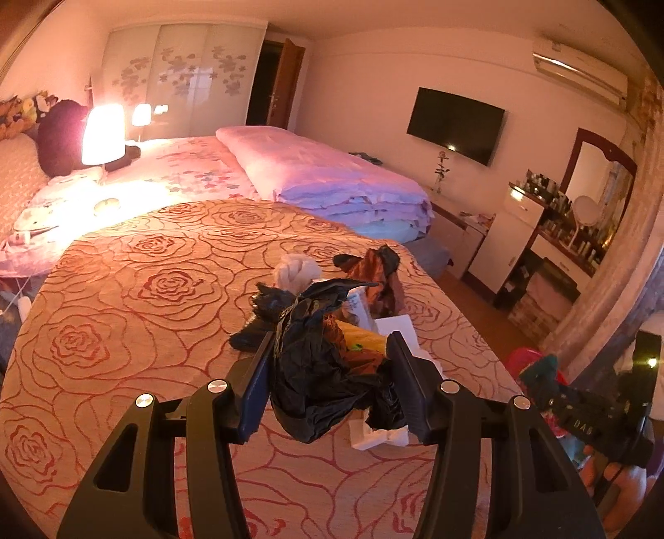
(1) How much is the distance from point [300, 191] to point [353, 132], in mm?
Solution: ~2613 millimeters
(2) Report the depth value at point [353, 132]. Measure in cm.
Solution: ~286.5 centimeters
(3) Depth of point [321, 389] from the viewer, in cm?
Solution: ~9.7 centimeters
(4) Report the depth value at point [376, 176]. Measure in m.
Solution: ~1.066 meters
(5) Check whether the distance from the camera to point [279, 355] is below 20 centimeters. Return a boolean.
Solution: true
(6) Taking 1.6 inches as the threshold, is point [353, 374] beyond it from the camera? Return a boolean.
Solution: true
